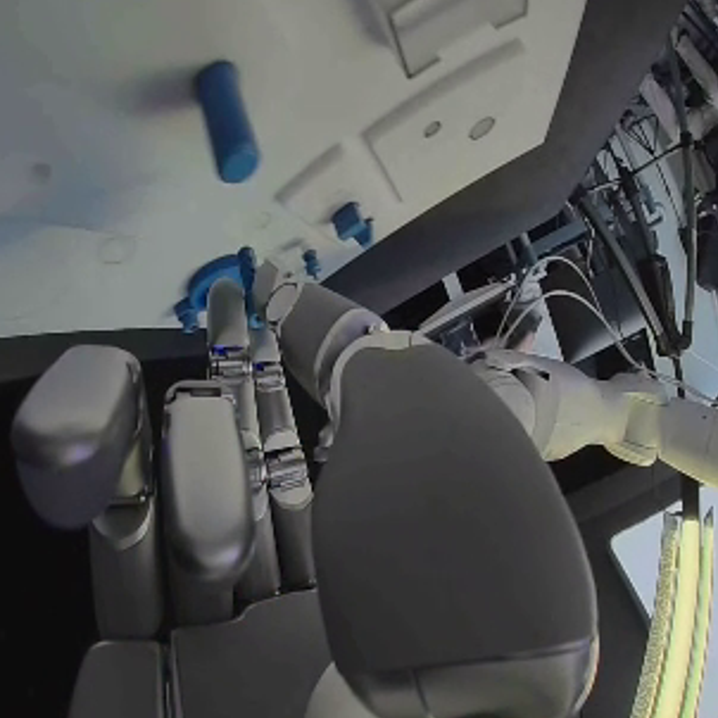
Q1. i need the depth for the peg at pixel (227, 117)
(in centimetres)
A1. 9.4 centimetres

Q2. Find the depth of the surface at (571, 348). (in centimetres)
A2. 135.5 centimetres

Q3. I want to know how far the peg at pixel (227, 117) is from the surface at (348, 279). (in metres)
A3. 0.335 metres

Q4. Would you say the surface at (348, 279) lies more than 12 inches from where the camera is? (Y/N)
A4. Y

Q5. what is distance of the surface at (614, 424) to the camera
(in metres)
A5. 0.384 metres

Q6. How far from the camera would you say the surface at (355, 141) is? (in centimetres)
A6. 19.1 centimetres

